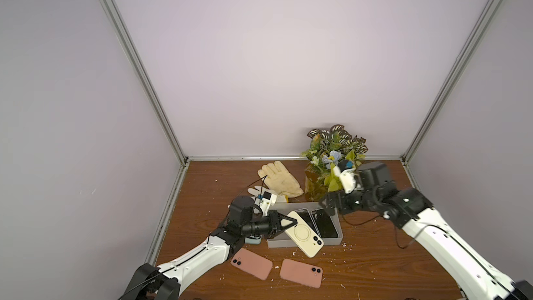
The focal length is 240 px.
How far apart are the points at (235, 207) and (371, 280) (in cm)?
57.5
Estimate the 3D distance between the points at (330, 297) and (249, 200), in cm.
45.4
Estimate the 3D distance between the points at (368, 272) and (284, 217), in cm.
39.0
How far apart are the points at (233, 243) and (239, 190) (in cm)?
51.1
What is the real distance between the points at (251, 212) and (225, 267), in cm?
33.5
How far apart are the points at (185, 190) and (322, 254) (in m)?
0.700
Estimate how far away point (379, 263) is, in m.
0.891
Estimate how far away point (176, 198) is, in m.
1.107
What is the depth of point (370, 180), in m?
0.553
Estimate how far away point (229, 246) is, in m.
0.608
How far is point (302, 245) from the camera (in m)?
0.748
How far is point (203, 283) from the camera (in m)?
0.843
